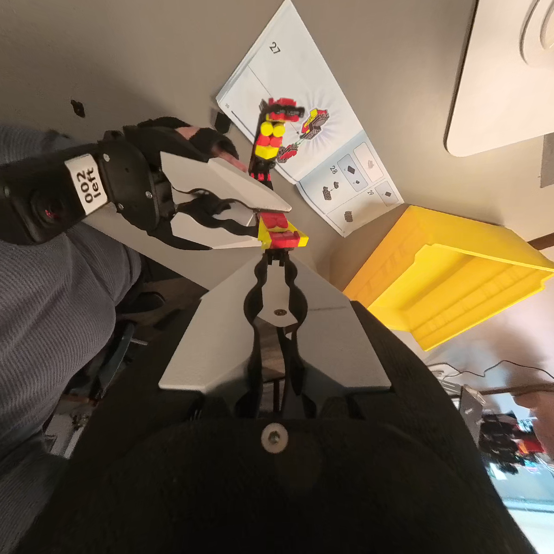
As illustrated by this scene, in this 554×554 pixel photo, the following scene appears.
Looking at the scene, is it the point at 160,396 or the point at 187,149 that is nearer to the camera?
the point at 160,396

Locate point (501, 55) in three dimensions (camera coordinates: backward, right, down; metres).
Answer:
(-0.218, 0.211, -0.207)

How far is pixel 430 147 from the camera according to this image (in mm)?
287

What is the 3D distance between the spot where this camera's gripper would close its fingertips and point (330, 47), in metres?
0.217

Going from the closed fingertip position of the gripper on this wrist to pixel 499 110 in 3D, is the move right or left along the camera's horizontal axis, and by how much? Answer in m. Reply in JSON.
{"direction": "right", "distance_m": 0.242}

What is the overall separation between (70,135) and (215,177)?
10.16 inches

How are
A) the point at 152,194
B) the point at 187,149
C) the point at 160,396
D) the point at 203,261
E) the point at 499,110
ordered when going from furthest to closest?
the point at 203,261
the point at 499,110
the point at 152,194
the point at 187,149
the point at 160,396

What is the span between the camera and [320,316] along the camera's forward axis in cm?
8.8

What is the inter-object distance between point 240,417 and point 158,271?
2533mm

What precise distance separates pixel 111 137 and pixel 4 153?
0.604ft

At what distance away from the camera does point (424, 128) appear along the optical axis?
270 mm

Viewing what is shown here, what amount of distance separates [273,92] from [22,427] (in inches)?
19.30

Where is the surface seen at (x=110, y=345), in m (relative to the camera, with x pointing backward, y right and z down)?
(-2.079, -1.491, 0.610)

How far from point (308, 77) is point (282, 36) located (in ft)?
0.127

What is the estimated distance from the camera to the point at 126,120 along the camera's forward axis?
10.52 inches

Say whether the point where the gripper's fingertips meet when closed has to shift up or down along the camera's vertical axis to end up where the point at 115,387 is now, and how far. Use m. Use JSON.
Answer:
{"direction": "down", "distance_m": 0.044}

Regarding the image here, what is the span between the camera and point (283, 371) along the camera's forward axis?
323.1cm

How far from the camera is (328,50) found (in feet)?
0.719

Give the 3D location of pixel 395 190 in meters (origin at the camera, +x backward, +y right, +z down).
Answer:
(-0.326, 0.166, -0.122)

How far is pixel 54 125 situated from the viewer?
10.69 inches

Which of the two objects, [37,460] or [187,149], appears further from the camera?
[37,460]

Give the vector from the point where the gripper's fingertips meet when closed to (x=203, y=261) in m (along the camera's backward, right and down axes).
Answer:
(-0.306, -0.145, -0.016)

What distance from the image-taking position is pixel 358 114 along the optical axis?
259 mm

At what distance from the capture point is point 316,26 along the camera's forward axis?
0.679 ft

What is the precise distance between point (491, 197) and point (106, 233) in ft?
2.017

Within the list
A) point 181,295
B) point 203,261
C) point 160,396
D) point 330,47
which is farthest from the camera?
point 181,295
